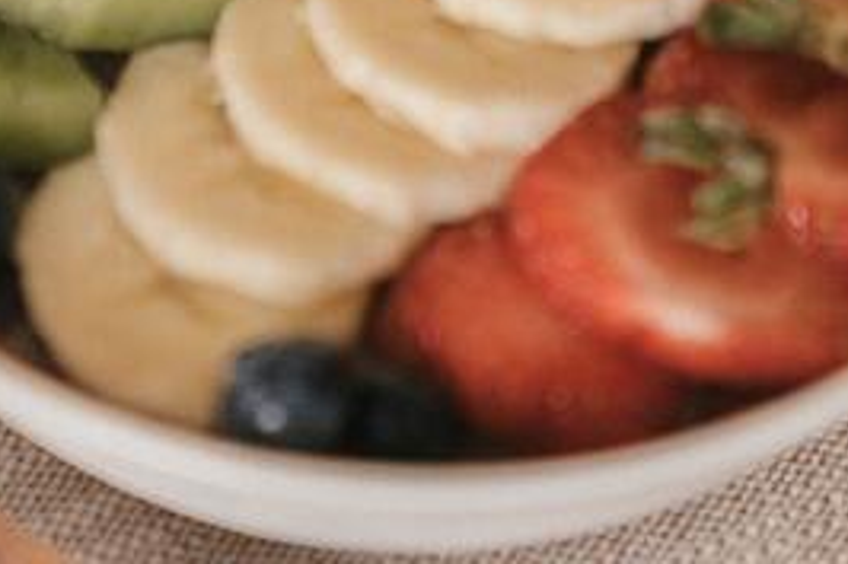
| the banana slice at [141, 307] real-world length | 32 mm |
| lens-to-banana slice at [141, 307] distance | 342 mm |
